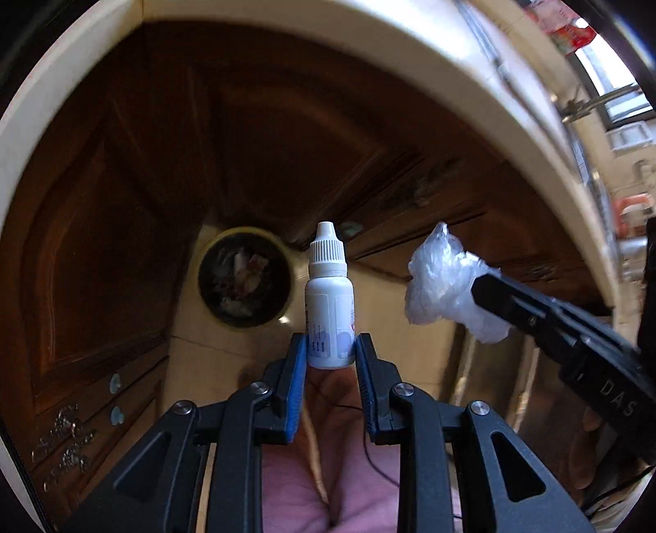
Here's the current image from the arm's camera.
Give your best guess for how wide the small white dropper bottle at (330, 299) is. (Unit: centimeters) about 2.3 cm
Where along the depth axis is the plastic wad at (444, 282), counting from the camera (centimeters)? about 11.0 cm
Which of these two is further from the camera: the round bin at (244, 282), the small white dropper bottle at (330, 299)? the round bin
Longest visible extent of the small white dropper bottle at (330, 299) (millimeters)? about 72 mm
